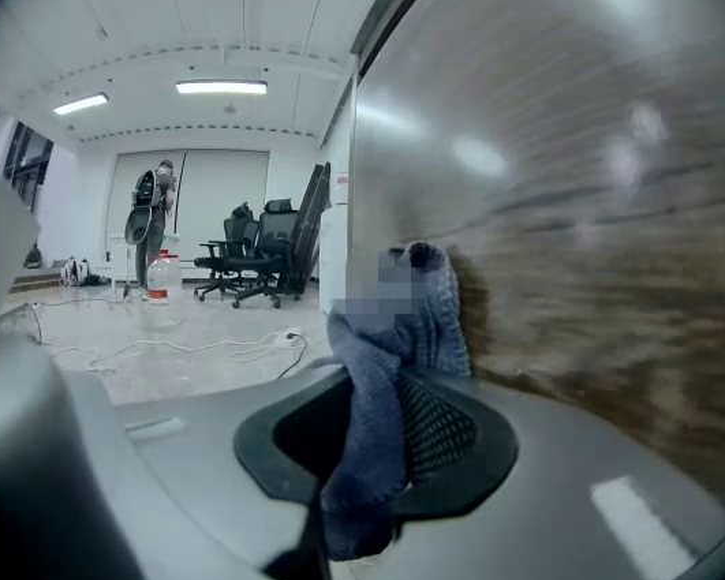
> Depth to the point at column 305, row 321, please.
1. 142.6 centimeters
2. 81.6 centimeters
1.
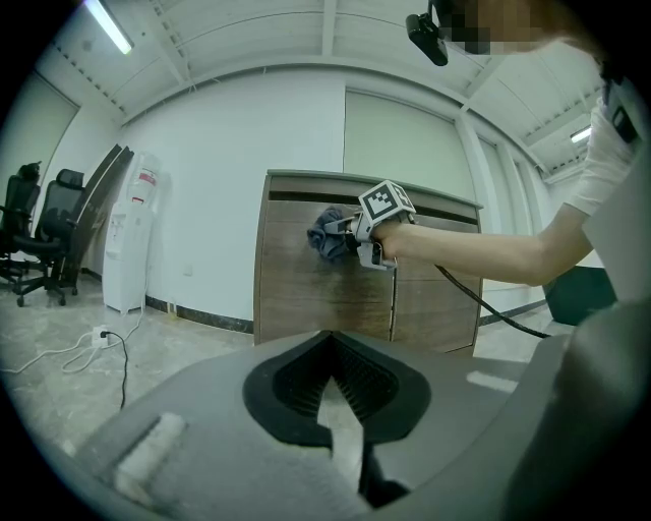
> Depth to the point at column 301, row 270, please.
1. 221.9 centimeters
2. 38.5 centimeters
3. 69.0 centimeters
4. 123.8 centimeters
2.
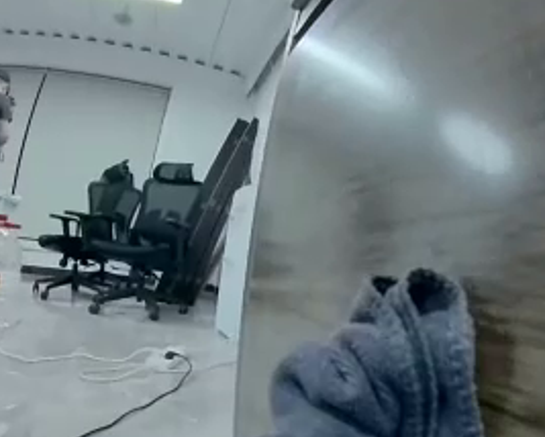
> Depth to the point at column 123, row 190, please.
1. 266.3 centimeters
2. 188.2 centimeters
1.
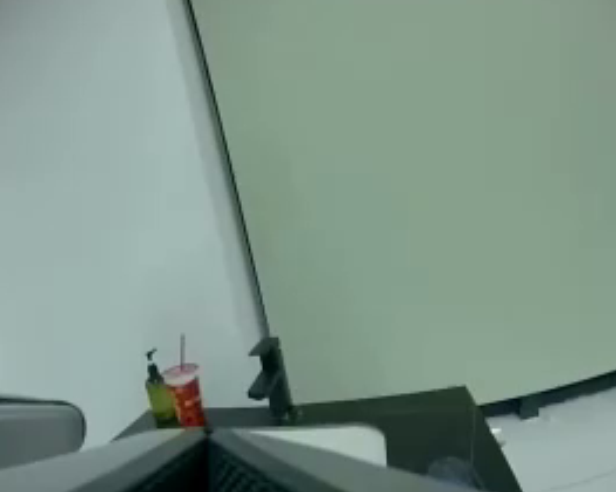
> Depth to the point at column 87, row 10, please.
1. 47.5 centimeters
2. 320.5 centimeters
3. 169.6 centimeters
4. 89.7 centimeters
4.
